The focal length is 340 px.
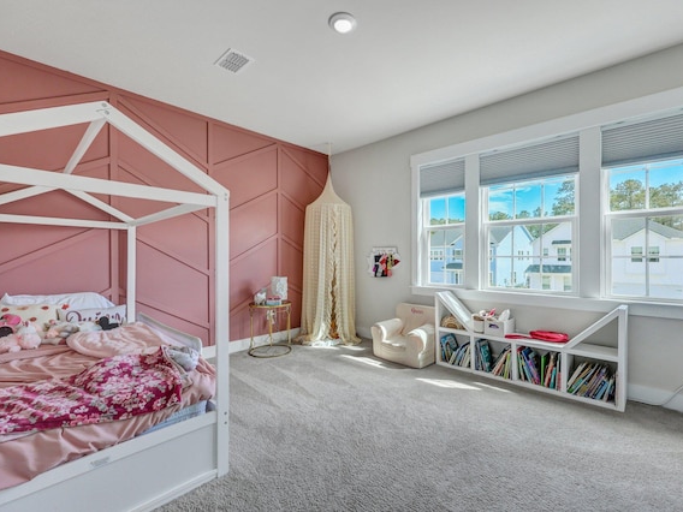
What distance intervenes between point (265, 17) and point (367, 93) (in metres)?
1.19

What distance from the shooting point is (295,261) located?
4.60m

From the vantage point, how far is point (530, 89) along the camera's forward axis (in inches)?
118

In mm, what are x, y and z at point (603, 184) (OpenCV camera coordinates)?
(2151, -588, 2680)

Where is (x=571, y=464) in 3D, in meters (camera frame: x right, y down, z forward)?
(1.26, 1.14, 1.79)

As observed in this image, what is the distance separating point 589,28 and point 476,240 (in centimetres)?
188

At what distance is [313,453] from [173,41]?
9.44 feet

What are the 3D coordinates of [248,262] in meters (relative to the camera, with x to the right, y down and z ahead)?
(-1.11, 0.08, 4.09)

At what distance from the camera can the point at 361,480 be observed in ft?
5.63

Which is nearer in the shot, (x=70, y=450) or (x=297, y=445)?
(x=70, y=450)

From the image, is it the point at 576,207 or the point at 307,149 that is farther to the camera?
the point at 307,149

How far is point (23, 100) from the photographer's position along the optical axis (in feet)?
8.88

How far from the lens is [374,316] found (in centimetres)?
443

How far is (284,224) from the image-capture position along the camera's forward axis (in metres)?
4.47

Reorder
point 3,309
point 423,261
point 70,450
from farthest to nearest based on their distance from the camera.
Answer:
1. point 423,261
2. point 3,309
3. point 70,450

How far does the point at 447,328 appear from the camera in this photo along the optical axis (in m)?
3.35

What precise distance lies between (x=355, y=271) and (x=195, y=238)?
2.05 metres

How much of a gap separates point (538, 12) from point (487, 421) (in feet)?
8.76

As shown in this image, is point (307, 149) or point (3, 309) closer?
point (3, 309)

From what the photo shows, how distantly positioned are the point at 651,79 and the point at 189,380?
3.72 metres

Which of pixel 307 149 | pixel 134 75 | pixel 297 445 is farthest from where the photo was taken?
pixel 307 149

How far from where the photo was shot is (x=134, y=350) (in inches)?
87.3

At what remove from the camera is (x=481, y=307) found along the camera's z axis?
3391 mm
